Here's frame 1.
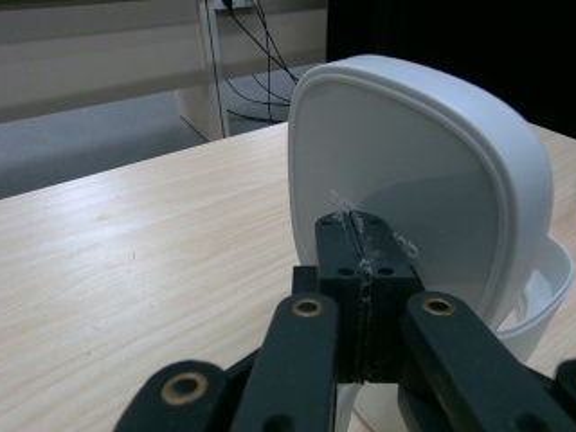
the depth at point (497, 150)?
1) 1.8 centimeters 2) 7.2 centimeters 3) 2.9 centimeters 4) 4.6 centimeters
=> 2
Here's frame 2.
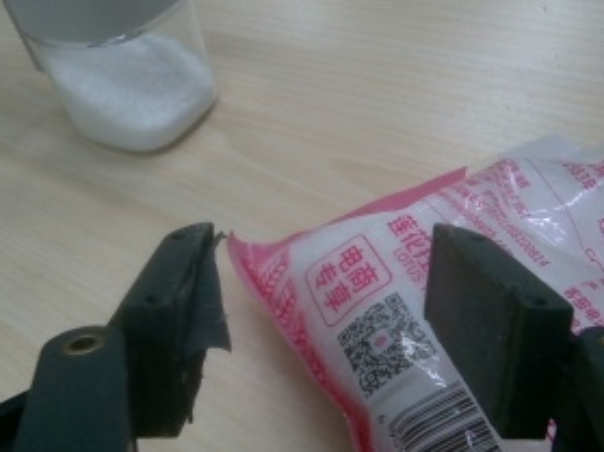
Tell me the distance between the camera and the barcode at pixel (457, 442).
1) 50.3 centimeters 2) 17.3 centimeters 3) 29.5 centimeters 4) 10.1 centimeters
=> 4
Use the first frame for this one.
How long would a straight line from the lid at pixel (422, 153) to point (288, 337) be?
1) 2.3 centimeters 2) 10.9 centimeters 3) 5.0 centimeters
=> 3
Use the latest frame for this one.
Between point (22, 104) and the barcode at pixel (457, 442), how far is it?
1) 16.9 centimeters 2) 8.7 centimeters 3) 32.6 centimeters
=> 3
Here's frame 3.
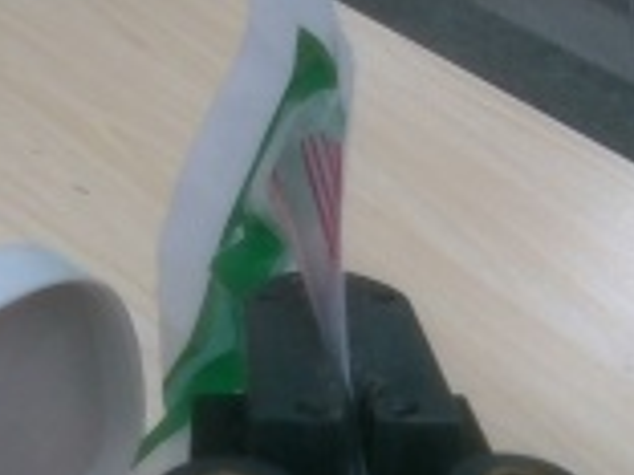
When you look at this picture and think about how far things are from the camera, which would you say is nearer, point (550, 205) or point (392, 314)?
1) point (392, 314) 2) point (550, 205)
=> 1
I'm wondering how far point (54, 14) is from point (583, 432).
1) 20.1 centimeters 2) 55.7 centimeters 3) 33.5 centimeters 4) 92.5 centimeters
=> 3
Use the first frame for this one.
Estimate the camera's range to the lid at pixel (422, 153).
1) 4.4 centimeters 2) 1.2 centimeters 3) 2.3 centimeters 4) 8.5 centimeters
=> 4
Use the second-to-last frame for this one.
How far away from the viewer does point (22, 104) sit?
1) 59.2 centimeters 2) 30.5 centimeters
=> 2
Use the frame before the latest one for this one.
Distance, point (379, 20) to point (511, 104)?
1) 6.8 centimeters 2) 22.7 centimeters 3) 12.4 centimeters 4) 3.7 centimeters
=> 3
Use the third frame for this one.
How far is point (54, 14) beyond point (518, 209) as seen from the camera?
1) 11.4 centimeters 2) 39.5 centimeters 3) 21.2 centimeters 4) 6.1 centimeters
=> 4
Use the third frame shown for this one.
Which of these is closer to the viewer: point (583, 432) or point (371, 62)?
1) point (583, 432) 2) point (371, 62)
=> 1
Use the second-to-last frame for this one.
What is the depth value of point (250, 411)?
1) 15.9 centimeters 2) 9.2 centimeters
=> 1
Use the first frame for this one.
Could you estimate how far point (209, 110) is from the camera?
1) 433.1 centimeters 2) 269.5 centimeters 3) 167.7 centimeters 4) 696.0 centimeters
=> 3
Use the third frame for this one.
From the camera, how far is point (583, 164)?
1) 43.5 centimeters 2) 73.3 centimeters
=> 1
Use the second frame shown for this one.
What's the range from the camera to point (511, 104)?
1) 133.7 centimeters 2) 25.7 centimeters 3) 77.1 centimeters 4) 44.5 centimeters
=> 2
